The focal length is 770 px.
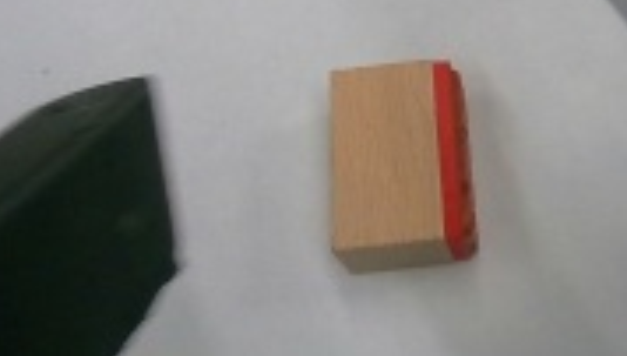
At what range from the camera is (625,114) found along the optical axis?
0.468 feet

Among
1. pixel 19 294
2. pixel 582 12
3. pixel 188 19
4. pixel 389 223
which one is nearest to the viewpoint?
pixel 19 294

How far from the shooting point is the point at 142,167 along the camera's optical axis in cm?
8.1

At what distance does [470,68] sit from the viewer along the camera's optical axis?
0.509 ft

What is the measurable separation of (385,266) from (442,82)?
3.5cm

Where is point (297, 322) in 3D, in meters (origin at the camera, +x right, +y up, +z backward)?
(-0.002, -0.026, -0.145)

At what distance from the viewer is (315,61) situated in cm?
16.5

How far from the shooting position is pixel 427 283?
141mm

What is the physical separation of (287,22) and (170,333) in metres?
0.07

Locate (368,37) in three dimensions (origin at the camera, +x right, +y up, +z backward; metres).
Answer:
(0.012, 0.030, -0.164)

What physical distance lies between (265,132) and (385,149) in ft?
0.11

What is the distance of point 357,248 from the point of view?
0.434ft

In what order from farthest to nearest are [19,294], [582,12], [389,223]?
[582,12] > [389,223] > [19,294]

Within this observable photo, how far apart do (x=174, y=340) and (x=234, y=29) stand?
0.218 ft

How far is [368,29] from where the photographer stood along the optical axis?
165mm

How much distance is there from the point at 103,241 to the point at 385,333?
0.245 feet

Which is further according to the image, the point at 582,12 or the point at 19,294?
the point at 582,12

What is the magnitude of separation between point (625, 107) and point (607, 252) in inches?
1.19

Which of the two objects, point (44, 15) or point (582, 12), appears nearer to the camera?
point (582, 12)

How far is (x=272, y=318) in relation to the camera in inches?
5.77

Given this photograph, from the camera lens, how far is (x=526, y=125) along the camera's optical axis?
0.483ft

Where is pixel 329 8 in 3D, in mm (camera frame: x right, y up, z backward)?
(4, 37, -170)

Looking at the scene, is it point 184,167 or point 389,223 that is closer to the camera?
point 389,223
